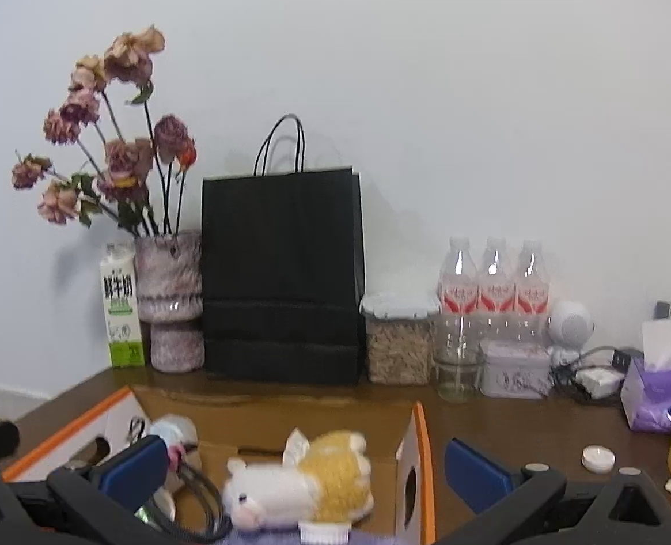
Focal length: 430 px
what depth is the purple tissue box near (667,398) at around 42.9 centimeters
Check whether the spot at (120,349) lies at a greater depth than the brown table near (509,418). yes
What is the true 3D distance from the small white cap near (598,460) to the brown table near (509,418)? around 15.2 centimeters
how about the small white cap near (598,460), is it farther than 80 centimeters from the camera no
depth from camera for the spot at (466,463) around 11.2 centimeters
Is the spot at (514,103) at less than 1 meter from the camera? yes
